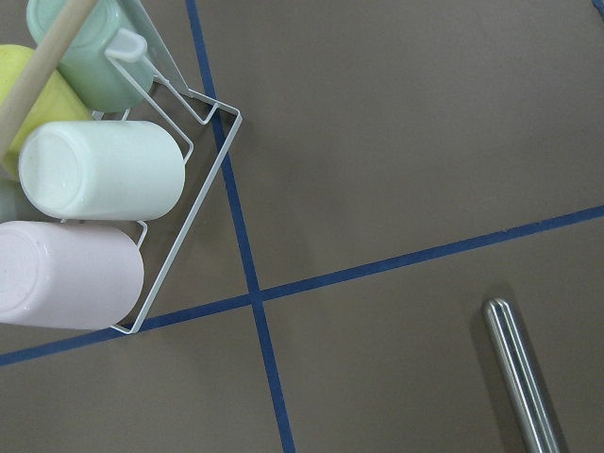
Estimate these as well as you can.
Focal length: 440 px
The real-world distance between the surface at x=65, y=276 and the surface at x=377, y=144 is approximately 28.6 cm.
In this image, the depth of the surface at x=65, y=276 is roughly 25.0 cm.
Measured from the camera, the surface at x=447, y=119 is 41.9 cm away.
The distance between the lens and the surface at x=329, y=330 is 38.6 cm.
The z-distance from the camera to the surface at x=192, y=122 is 42.5 cm.
Checking the surface at x=41, y=224 against the surface at x=377, y=144, the farther from the camera turns out to be the surface at x=377, y=144.
The surface at x=571, y=268 is at a depth of 38.9 cm.
Going straight from the surface at x=329, y=330 to the surface at x=41, y=224 covers 23.8 cm.
